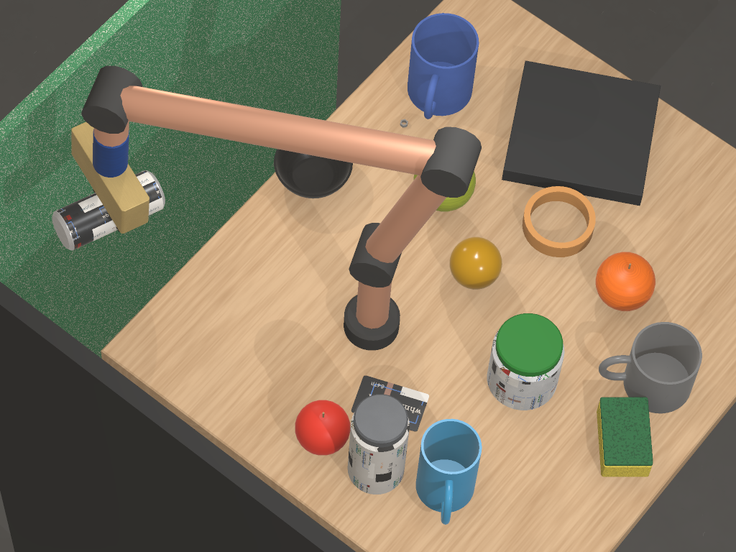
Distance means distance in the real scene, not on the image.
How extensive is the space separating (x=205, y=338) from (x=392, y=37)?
119.8 centimetres

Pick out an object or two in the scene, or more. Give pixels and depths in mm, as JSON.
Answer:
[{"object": "sponge", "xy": [624, 436], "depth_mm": 2908}, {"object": "jar", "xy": [378, 444], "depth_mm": 2776}]

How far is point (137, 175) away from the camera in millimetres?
2961

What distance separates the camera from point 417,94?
314.9 centimetres

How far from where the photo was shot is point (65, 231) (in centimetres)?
291.2

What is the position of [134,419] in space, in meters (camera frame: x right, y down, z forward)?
(-0.240, 0.147, 2.456)

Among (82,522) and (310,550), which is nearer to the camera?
(310,550)

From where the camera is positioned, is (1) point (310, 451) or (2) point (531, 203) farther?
(2) point (531, 203)

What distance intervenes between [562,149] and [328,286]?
361mm

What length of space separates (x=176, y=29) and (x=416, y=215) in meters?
0.618

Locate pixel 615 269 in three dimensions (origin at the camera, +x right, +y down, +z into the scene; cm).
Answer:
(30.9, -0.9, 298.9)

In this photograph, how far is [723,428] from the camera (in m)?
3.729

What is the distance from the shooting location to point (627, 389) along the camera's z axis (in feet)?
9.741

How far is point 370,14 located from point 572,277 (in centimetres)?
115.0

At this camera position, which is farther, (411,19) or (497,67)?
(411,19)

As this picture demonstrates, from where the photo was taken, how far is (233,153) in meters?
3.604

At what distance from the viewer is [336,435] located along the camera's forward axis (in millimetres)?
2879

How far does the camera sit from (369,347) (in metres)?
2.984
